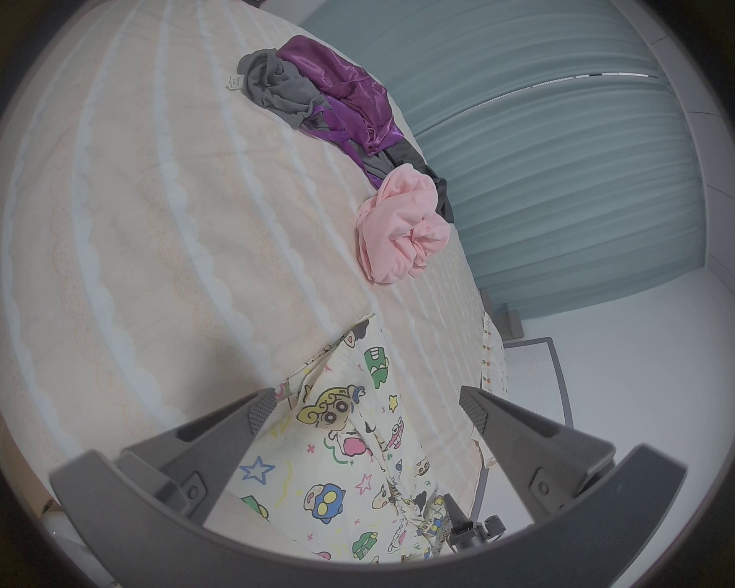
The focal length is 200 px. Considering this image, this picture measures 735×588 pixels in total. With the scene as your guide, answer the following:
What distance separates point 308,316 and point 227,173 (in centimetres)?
16.0

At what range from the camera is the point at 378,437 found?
0.561 ft

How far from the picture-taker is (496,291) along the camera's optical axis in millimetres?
1455

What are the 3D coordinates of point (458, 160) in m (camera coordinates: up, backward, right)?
(0.885, -1.090, 0.608)

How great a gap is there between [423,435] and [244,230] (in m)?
0.40

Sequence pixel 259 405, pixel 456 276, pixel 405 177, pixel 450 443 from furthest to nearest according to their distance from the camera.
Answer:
pixel 456 276
pixel 450 443
pixel 405 177
pixel 259 405

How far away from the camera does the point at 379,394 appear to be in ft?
0.72

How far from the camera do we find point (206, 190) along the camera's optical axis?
0.419 ft

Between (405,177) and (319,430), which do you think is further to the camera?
(405,177)

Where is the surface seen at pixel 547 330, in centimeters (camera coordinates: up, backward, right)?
(-28.3, -117.0, 139.0)

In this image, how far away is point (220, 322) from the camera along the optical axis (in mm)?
124

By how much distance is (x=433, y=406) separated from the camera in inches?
13.99

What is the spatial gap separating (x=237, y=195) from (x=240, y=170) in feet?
0.11

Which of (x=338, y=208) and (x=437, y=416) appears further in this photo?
(x=437, y=416)

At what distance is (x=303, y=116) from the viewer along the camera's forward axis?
213 mm

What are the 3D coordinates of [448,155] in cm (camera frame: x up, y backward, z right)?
(92.2, -109.8, 54.5)

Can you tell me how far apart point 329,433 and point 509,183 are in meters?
1.55

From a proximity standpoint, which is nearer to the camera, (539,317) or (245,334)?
(245,334)

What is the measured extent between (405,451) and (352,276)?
268 millimetres

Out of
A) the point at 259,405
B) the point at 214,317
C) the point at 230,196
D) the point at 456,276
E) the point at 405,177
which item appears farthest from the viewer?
the point at 456,276

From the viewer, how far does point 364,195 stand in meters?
0.32

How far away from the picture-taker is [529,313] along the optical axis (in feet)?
4.54

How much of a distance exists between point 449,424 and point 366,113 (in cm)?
66.0
